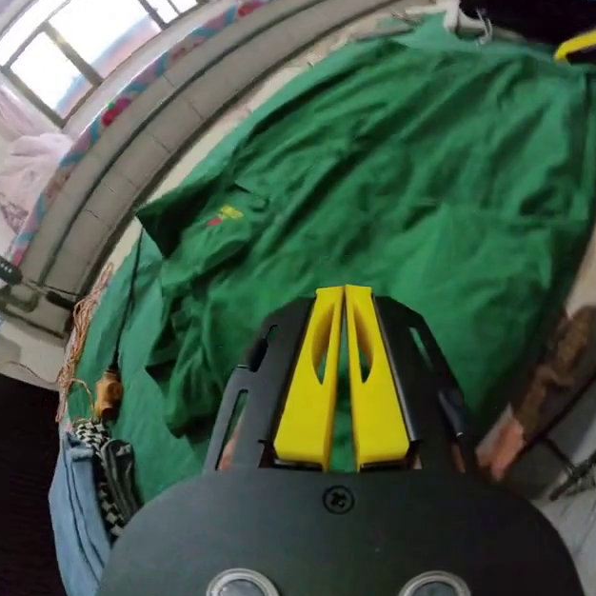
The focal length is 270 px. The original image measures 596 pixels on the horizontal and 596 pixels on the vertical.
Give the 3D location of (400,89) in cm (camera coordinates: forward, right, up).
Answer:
(34.5, 15.6, 35.5)

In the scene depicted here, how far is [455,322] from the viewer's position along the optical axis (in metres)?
0.153

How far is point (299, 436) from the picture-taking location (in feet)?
0.216

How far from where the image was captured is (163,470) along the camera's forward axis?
1.031 feet

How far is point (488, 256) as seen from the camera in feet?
0.503

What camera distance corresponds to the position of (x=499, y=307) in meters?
0.137

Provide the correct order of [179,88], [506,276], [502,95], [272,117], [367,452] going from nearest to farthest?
[367,452]
[506,276]
[502,95]
[272,117]
[179,88]

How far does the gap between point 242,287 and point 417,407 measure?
27.6 centimetres

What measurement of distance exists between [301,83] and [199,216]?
1.410 feet

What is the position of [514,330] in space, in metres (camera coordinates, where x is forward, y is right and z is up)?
(0.132, 0.136, -0.022)

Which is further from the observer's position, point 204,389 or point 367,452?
point 204,389

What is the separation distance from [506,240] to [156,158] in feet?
4.490

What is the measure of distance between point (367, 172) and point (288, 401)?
0.998 ft

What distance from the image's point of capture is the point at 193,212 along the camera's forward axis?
1.537 feet

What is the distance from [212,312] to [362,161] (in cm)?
26.2

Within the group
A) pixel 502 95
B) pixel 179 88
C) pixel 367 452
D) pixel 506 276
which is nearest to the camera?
pixel 367 452

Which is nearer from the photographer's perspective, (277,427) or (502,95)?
(277,427)

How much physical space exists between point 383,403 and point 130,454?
482mm

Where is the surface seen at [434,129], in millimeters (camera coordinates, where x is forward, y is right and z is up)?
(280, 171, 227)

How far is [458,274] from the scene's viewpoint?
0.538 ft

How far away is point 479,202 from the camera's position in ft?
0.699

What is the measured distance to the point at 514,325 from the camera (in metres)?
0.132
